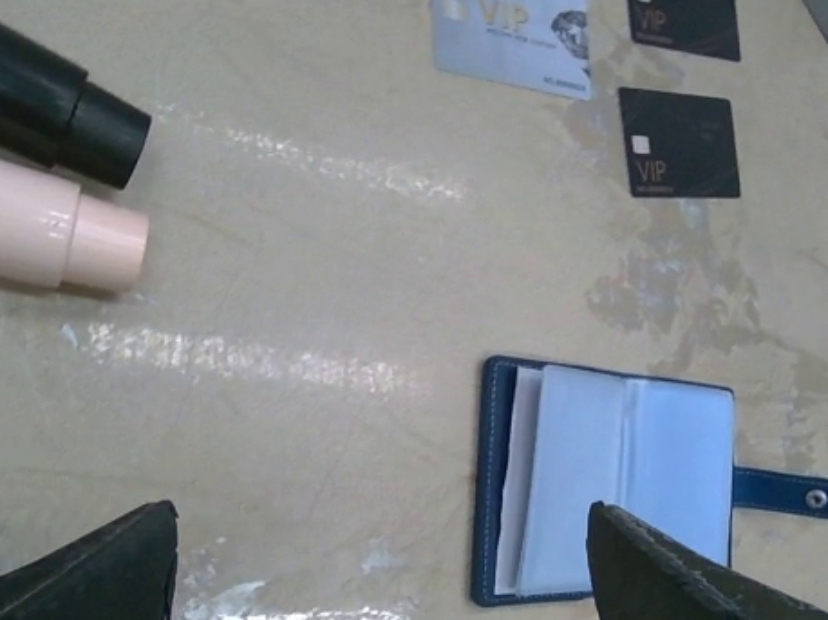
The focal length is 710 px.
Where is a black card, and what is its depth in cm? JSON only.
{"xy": [678, 134], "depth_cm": 35.8}
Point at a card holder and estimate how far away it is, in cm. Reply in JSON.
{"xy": [758, 488], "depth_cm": 36.4}
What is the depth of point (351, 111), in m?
0.268
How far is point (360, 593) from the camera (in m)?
0.265
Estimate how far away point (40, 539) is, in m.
0.214
